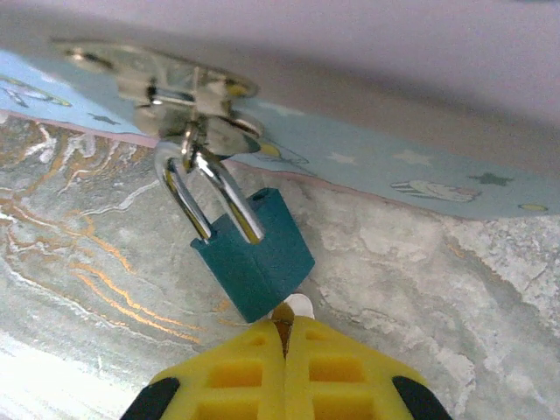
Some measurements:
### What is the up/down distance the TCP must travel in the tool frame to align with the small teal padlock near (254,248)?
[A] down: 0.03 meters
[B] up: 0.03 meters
B

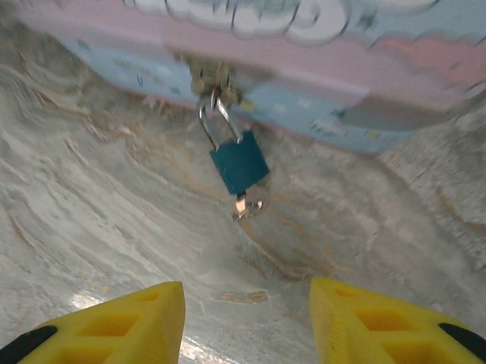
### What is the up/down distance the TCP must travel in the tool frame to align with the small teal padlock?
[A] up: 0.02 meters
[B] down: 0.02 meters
A

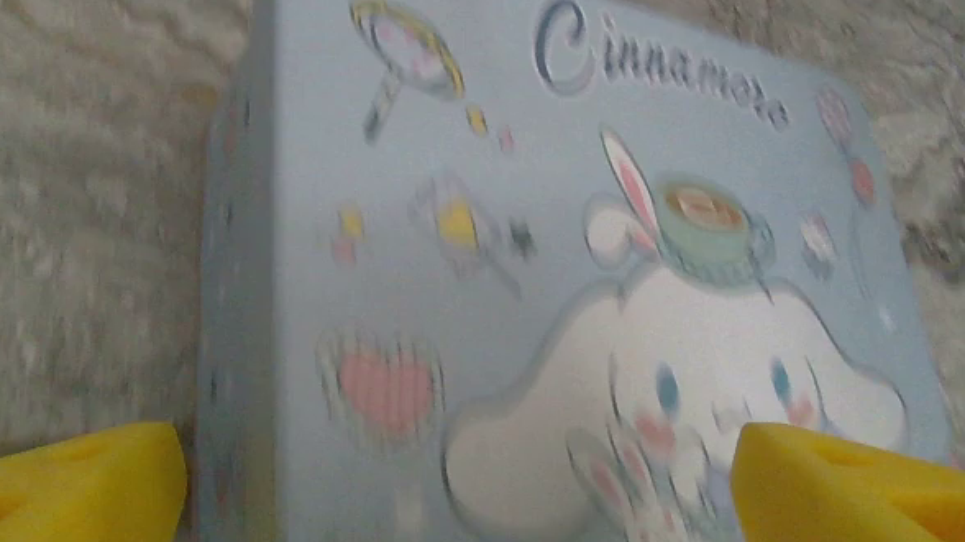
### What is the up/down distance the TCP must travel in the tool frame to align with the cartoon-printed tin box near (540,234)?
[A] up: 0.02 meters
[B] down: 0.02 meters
A

